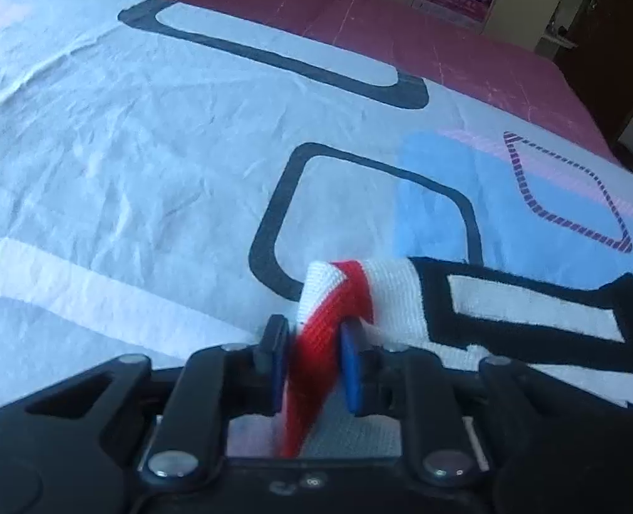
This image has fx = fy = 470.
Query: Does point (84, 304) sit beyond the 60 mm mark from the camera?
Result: yes
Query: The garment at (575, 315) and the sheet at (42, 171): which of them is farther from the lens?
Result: the garment
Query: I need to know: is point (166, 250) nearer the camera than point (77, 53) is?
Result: yes
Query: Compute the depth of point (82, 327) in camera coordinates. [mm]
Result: 131 mm
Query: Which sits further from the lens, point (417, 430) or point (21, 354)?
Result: point (21, 354)
